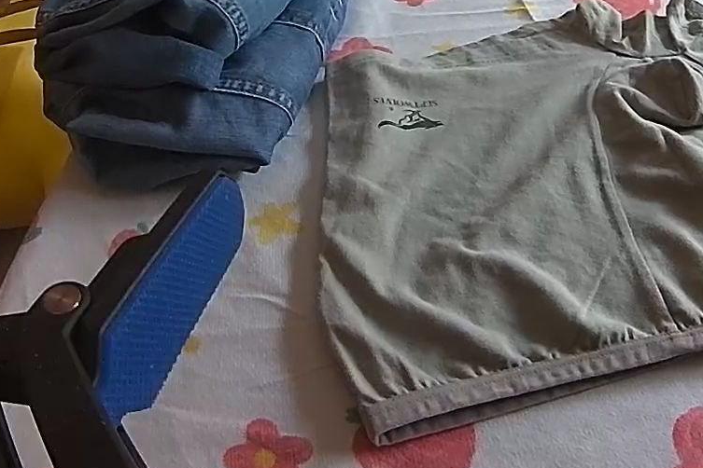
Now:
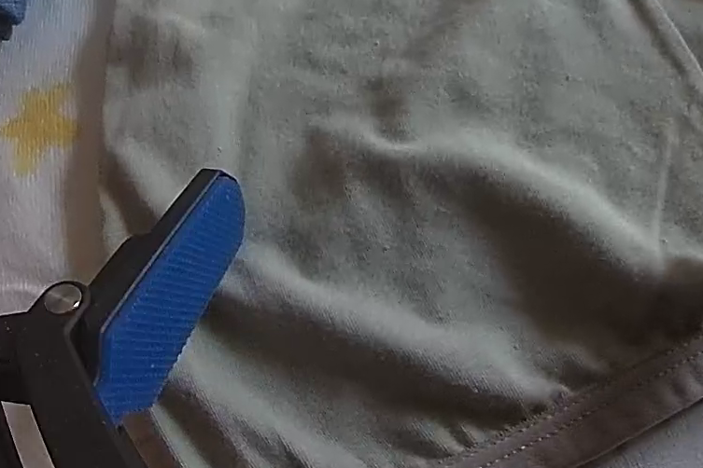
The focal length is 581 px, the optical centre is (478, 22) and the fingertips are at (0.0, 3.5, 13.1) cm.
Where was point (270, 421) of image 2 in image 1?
[396, 353]
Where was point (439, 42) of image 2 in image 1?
[499, 210]
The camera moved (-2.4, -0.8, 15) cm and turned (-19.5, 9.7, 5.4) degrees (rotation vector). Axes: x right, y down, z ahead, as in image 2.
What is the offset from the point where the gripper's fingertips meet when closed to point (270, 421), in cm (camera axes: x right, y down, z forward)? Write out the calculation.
Same point in image 1: (396, 353)
Lens distortion: noticeable, but triangulation still works here
Without the rotation = (396, 353) rotated by (19.5, -9.7, -5.4) degrees = (329, 142)
Disparity in y = 142 − 421 = -279 px
Pixels from centre = 142 − 22 = 120 px
Depth = (focal length × move down − pixels from centre × move ahead) / disparity = (581 × (-0.8) − 120 × 15) / (-279) = (-464.8 − 1800) / (-279) = -2264.8 / (-279) = 8.1 cm
Right of the camera ≈ -3.7 cm
Down from the camera ≈ 7.2 cm
Offset = (right, down, depth) − fingertips = (-3.7, 7.2, 8.1) − (0.0, 3.5, 13.1) = (-3.7, 3.7, -5.0) cm
Between the fingers? no
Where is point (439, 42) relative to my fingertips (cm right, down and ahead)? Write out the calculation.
Same point in image 1: (499, 210)
Lens distortion: too large to triangulate
Estimated depth ≈ 14.7 cm
Right of the camera = (x − centre x) × depth / focal length = (439 − 478) × 14.7 / 581 = -1.0 cm
Down from the camera = (y − centre y) × depth / focal length = (42 − 22) × 14.7 / 581 = 0.5 cm
Offset = (right, down, depth) − fingertips = (-1.0, 0.5, 14.7) − (0.0, 3.5, 13.1) = (-1.0, -3.0, 1.6) cm
Between the fingers? no
